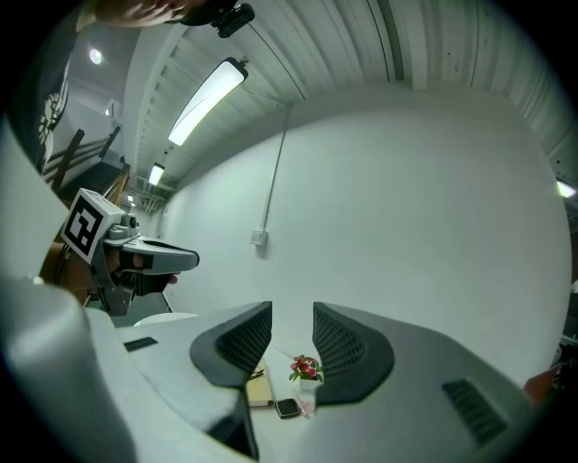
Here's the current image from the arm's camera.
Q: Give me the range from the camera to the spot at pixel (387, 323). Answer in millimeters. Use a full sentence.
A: The camera is separated from the spot at pixel (387, 323) by 61 millimeters.
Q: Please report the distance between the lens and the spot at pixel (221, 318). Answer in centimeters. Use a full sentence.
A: From the viewpoint of this photo, the spot at pixel (221, 318) is 7.3 centimeters away.
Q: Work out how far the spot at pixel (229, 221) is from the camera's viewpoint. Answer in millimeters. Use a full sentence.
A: Looking through the camera, the spot at pixel (229, 221) is about 1030 millimeters away.
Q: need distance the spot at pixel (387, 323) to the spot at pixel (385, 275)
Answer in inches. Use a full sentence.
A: The Euclidean distance from the spot at pixel (387, 323) to the spot at pixel (385, 275) measures 20.4 inches.
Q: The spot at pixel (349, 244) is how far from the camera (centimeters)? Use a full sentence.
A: The camera is separated from the spot at pixel (349, 244) by 55.5 centimeters.
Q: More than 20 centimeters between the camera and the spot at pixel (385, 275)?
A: yep
